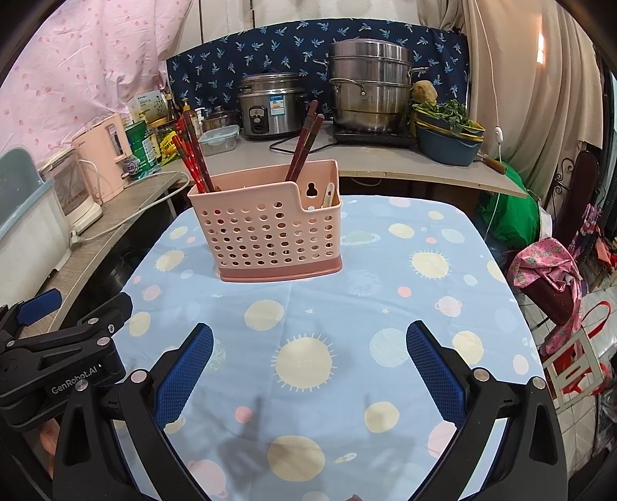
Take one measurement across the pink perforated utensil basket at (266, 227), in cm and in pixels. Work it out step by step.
Actual size ≈ 16.1 cm
Edge pixels: (261, 167), (274, 280)
Size in the image = √((274 − 261)² + (280 − 167)²) = 114 px
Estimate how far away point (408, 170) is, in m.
0.555
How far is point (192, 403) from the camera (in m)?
0.210
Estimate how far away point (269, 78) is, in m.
0.649
